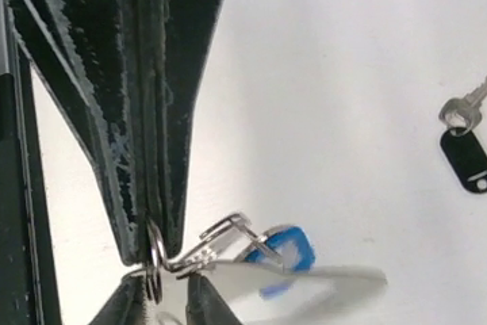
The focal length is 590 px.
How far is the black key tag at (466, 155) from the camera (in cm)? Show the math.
Physical size ≈ 4.6 cm
Endpoints: (451, 128), (486, 191)
Size in the image = sqrt((486 - 451)^2 + (191 - 128)^2) = 72 px
Distance = focal length * physical size / size in the image = 590 * 4.6 / 72 = 37.7 cm
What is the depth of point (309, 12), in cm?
44.3
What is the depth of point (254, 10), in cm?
45.8
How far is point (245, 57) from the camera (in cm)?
44.9
